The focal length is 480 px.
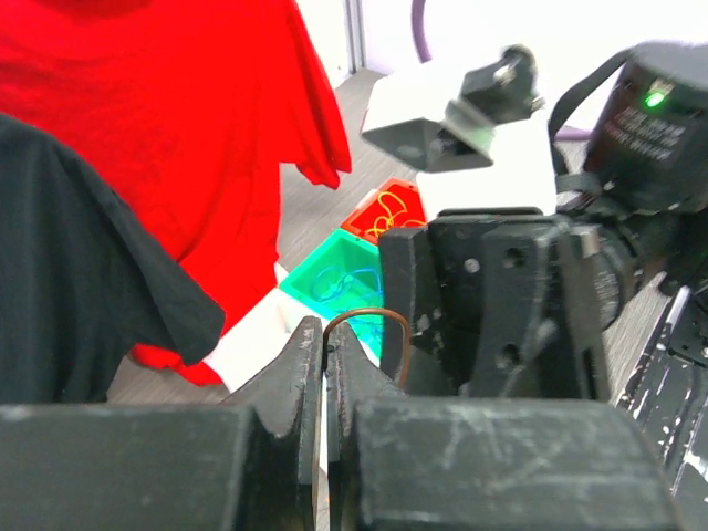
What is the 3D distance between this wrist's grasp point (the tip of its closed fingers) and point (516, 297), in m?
0.07

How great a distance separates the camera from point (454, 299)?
20.1 centimetres

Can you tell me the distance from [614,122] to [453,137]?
8.3 centimetres

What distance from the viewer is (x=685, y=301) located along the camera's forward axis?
599mm

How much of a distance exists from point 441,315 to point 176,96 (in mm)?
450

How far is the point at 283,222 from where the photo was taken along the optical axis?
0.76 meters

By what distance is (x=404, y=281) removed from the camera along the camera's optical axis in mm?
197

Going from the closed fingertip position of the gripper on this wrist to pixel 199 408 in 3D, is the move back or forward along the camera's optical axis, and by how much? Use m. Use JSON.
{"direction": "back", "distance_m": 0.115}

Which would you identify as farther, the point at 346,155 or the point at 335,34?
the point at 335,34

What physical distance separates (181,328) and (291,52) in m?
0.34

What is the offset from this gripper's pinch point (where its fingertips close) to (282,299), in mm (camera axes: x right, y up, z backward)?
(-75, -21, -417)

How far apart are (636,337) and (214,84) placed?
571 mm

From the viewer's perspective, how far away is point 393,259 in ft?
0.66

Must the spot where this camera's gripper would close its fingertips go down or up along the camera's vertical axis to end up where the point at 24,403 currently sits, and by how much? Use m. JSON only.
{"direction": "down", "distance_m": 0.116}

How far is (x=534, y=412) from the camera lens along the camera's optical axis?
35mm

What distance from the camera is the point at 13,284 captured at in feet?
1.29

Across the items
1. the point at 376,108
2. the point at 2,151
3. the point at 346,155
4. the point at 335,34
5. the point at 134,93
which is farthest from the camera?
the point at 335,34

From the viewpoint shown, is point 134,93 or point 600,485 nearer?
point 600,485

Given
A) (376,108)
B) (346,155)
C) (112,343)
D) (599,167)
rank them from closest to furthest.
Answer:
(376,108) < (599,167) < (112,343) < (346,155)

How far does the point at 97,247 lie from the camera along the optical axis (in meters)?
0.37

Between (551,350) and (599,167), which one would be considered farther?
(599,167)

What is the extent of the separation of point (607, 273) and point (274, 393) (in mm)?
162

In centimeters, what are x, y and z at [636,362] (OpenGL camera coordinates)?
(32.2, -11.1, -55.8)

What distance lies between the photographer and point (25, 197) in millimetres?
337

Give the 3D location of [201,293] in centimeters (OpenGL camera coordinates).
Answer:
(-14.7, -2.7, -45.4)

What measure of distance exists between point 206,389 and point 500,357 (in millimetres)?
491

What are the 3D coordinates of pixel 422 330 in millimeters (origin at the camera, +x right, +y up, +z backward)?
(27, -26, -196)
